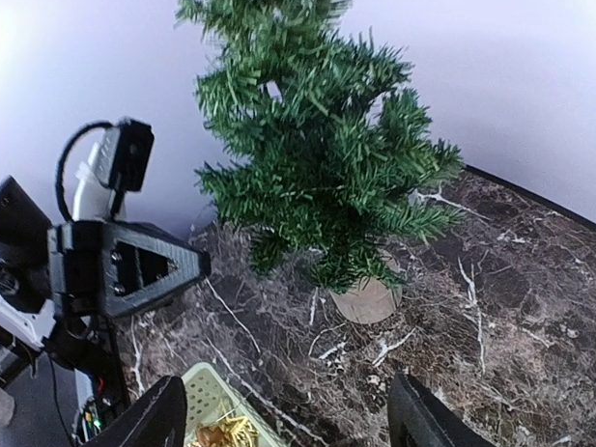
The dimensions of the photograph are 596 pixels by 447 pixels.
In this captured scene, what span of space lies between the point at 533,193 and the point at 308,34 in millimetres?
484

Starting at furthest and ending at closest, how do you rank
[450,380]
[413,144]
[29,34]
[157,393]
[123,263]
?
[29,34]
[450,380]
[413,144]
[123,263]
[157,393]

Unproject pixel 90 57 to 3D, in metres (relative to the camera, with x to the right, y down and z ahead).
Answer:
(-0.381, -0.309, 0.474)

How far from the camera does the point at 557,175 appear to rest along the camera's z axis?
1.320 feet

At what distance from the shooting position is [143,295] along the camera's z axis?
7.43 inches

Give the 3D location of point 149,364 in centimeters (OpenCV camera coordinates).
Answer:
(-25.4, 24.3, 49.4)

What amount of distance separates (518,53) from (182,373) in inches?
26.80

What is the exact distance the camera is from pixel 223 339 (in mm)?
483

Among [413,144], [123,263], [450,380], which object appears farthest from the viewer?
[450,380]

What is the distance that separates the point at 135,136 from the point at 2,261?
0.191m

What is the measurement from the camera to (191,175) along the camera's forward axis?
0.697 m

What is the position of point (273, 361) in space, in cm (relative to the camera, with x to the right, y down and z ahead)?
(-3.2, 19.0, 42.8)

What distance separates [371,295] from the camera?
0.389m

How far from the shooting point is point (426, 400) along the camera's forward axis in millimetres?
75

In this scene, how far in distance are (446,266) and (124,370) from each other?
0.565 metres

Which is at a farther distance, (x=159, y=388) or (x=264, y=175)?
(x=264, y=175)

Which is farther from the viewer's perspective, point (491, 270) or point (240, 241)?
point (240, 241)

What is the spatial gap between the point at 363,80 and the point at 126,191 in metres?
0.188

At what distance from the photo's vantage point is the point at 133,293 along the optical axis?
190 millimetres

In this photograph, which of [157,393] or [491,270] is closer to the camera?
[157,393]

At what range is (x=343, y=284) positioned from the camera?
228 mm

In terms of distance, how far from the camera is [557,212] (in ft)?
1.325

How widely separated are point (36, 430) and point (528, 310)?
0.911 meters
